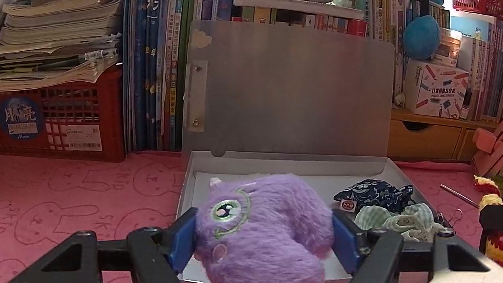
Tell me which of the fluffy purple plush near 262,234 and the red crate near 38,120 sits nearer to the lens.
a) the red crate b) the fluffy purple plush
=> b) the fluffy purple plush
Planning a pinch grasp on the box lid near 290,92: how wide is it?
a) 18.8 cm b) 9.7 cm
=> a) 18.8 cm
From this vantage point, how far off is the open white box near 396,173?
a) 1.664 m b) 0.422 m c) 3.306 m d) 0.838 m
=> b) 0.422 m
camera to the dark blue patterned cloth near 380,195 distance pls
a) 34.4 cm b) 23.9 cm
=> a) 34.4 cm
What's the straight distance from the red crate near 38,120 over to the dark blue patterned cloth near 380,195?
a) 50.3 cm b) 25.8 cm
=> a) 50.3 cm
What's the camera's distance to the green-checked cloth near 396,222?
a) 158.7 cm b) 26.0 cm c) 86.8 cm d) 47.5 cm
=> b) 26.0 cm
